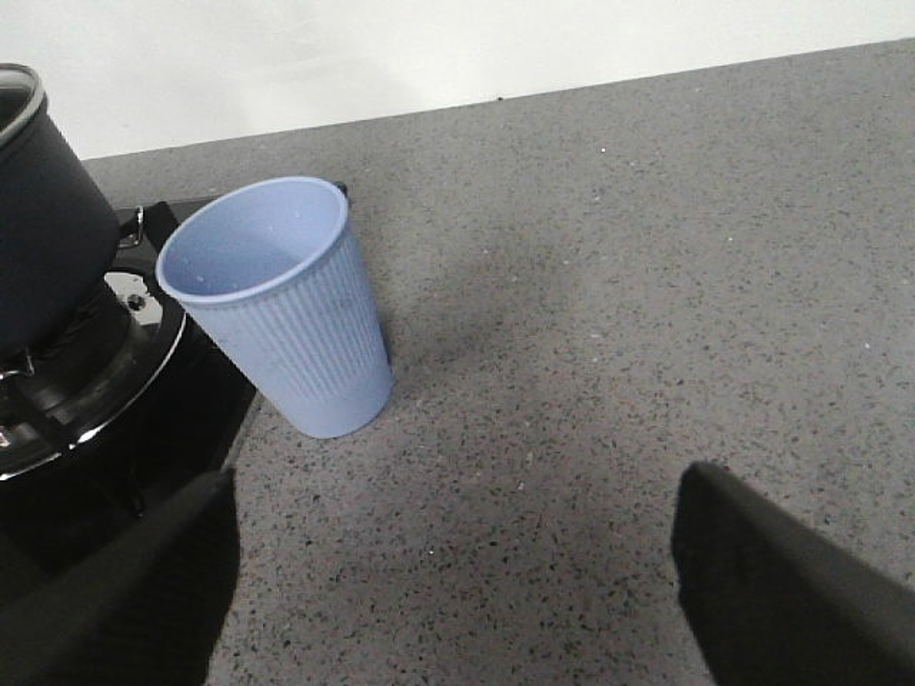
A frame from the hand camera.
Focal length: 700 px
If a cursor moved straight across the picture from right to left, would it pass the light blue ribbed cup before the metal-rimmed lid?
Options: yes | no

yes

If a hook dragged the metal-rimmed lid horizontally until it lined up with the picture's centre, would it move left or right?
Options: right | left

right

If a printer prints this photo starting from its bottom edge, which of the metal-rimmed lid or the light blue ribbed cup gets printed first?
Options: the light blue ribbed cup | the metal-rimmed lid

the light blue ribbed cup

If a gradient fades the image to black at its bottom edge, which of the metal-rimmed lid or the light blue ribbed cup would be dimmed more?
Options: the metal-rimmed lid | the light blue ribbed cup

the light blue ribbed cup

